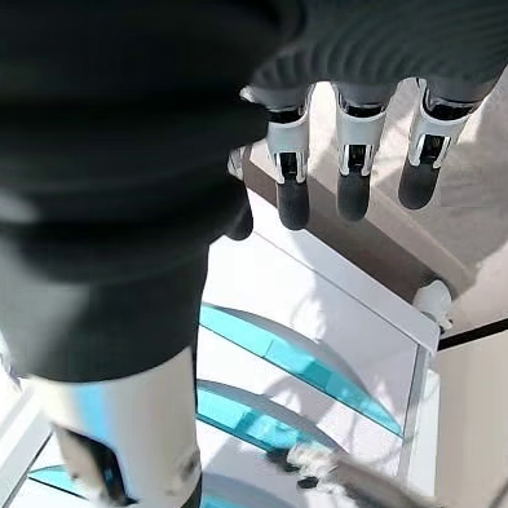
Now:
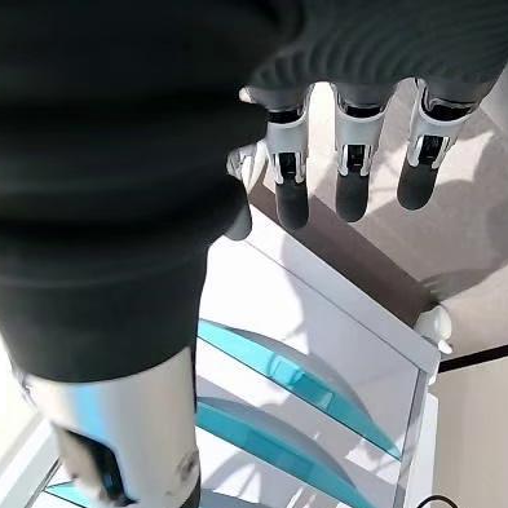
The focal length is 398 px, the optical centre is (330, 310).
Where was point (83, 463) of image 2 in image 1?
on the gripper
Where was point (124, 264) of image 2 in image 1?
on the gripper
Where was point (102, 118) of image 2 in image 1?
on the gripper
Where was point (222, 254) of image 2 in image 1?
hidden
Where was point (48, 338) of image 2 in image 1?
on the gripper
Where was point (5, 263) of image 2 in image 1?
on the gripper
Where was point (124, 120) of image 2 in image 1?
on the gripper
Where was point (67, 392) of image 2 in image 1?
on the gripper
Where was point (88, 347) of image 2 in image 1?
on the gripper
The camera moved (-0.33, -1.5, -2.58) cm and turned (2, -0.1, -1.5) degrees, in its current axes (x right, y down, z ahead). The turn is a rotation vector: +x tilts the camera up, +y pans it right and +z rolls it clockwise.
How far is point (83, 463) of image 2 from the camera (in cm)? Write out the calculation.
Match in image 1: it moves with the camera, so can't triangulate
Depth by eye ~ 6.4 cm
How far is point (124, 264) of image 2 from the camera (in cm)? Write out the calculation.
Match in image 1: it moves with the camera, so can't triangulate
Depth by eye ~ 4.8 cm
